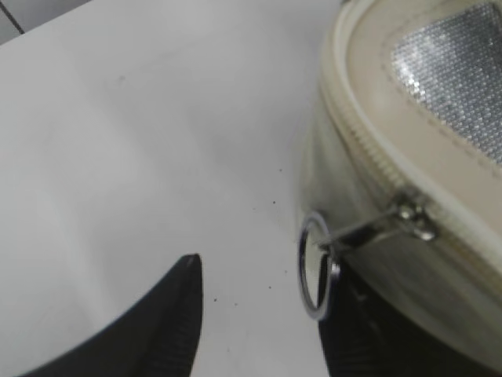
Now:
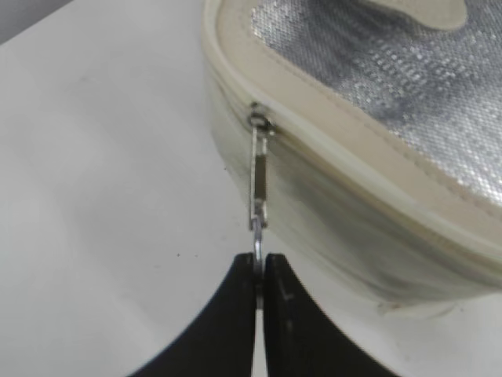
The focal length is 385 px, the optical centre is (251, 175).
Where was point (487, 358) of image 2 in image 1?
out of view
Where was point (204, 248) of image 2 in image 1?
[241, 293]
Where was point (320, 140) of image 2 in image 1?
out of view
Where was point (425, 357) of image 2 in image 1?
out of view
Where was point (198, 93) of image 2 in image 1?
[246, 109]
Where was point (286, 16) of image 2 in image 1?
[437, 57]
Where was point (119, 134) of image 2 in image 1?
[155, 147]
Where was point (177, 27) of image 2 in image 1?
[228, 33]
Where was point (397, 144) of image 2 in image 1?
out of view
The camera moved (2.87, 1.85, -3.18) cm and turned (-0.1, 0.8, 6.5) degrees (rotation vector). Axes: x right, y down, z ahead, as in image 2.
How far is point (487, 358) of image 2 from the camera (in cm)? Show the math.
Same point in image 1: out of view, so can't triangulate
Depth ≈ 20.3 cm
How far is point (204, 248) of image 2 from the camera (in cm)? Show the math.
Same point in image 1: (241, 293)
Lens distortion: small
Without the rotation = (241, 293) rotated by (0.1, -0.8, -6.5) degrees = (249, 293)
Parallax in x = 249 - 204 = 45 px
Pixels from centre = 249 - 251 = -2 px
Depth = (focal length · move right - pixels from centre · move ahead) / parallax = (385 · 2.87 - (-2) · (-3.18)) / 45 = (1104.95 - 6.36) / 45 = 1098.59 / 45 = 24.4 cm
